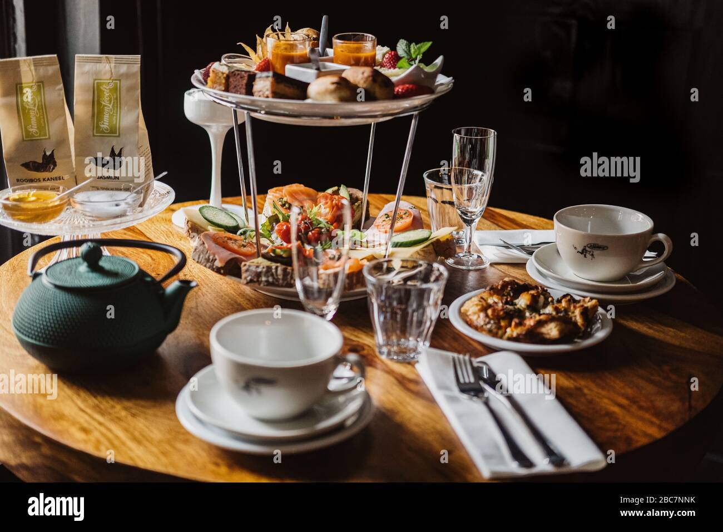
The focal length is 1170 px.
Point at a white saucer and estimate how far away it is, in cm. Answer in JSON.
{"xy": [268, 447], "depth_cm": 93.9}
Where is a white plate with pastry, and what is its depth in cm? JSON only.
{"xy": [533, 322], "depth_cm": 111.5}
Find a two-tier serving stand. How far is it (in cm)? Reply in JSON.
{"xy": [321, 118], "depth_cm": 113.2}
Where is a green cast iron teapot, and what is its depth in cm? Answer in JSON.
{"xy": [98, 308], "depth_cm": 102.4}
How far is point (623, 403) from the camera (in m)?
1.032
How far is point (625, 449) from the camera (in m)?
0.967
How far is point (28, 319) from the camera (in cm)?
103.4
